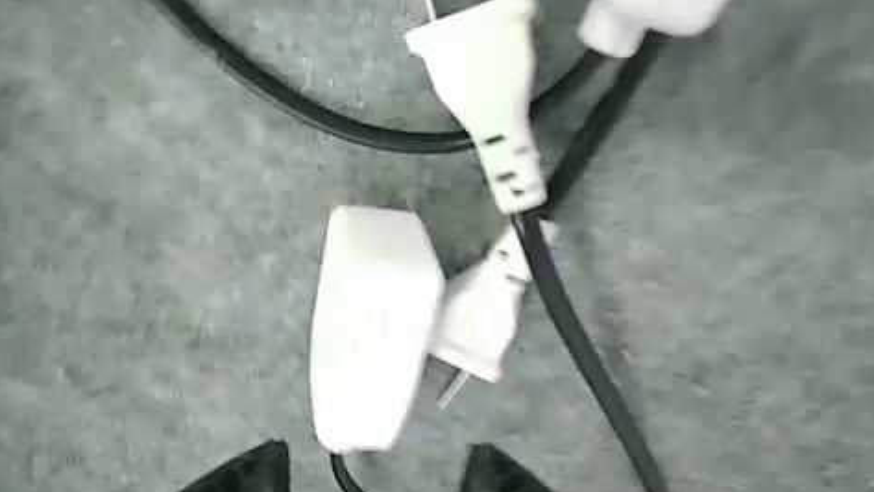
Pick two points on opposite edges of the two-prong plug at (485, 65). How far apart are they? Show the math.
Actual size ≈ 2.0 cm
Edges: (427, 69), (534, 63)
Size in the image = √((534 − 427)² + (69 − 63)²) = 107 px
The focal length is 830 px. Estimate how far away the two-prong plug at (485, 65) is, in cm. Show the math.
Depth = focal length × actual size ÷ size in the image = 830 × 2.0 ÷ 107 = 15.5 cm
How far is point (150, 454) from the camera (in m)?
0.22
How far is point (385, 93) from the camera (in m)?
0.17
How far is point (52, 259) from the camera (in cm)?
19.4
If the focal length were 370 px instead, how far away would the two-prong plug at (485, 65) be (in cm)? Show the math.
Depth = focal length × actual size ÷ size in the image = 370 × 2.0 ÷ 107 = 6.9 cm
